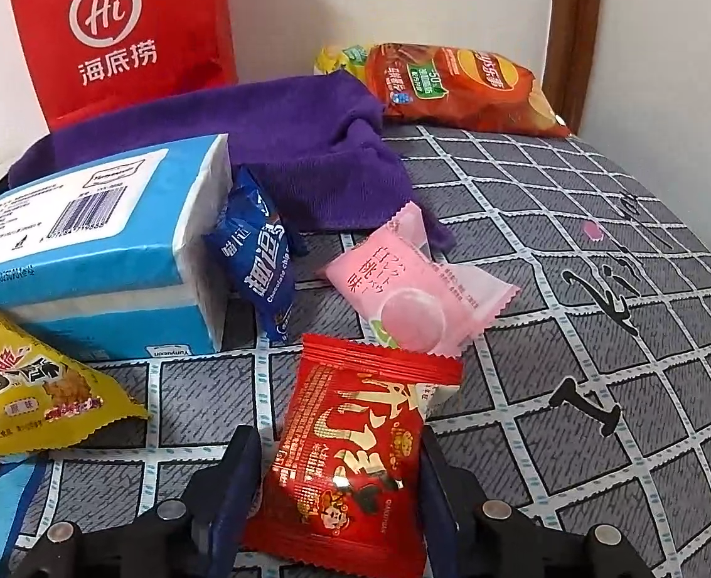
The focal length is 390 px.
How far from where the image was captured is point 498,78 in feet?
1.035

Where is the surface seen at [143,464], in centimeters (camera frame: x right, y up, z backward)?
(-7.2, -5.8, -10.7)

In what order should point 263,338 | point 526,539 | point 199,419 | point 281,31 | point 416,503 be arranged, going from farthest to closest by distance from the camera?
point 281,31, point 263,338, point 199,419, point 416,503, point 526,539

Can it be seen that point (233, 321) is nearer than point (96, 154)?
Yes

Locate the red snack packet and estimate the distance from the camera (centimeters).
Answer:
[352, 462], 9.3 centimeters

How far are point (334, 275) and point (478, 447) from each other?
0.088 meters

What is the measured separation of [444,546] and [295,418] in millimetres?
56

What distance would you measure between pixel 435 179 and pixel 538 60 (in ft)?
1.499

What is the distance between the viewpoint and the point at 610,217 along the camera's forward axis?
0.756 ft

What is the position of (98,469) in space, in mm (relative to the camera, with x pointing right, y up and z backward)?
(-91, -61, -103)

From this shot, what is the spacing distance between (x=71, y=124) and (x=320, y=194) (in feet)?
1.202

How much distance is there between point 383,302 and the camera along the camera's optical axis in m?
0.140

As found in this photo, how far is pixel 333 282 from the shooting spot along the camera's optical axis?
163 millimetres

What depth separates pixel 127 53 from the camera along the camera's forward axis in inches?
11.55

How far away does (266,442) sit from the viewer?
11.6 cm

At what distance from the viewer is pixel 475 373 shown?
0.137 metres

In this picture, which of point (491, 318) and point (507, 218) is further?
point (507, 218)

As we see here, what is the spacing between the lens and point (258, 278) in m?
0.130
